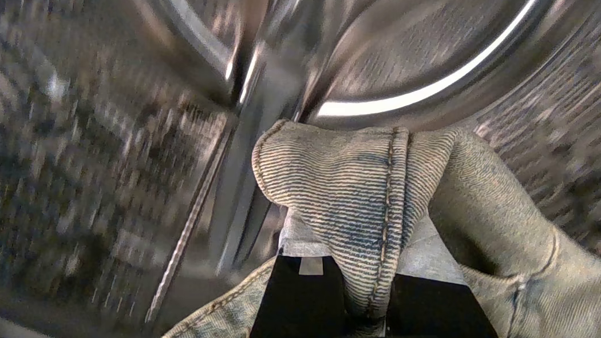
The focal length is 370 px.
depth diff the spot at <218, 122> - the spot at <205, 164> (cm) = 6.8
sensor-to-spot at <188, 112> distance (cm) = 47.5
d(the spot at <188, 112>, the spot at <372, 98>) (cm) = 26.5
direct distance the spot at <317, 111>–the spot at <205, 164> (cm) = 20.4
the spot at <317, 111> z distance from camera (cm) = 56.0
